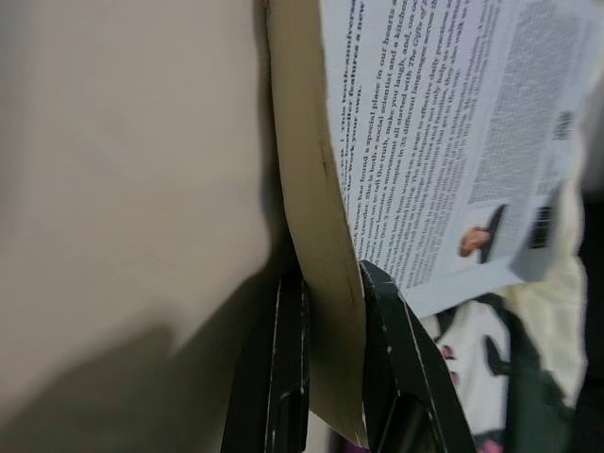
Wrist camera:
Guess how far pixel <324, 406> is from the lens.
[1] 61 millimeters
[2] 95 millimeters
[2] 95 millimeters
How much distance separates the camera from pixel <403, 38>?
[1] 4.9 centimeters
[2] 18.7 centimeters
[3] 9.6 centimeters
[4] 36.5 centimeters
[3] 9.6 centimeters
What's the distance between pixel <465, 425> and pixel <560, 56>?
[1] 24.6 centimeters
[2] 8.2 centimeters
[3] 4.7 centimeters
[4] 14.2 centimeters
[4] 14.2 centimeters
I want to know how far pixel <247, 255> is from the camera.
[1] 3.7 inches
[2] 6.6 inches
[1] 3.7 inches
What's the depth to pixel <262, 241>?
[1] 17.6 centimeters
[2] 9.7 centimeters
[2] 9.7 centimeters
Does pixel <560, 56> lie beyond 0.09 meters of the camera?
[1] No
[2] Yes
[2] Yes
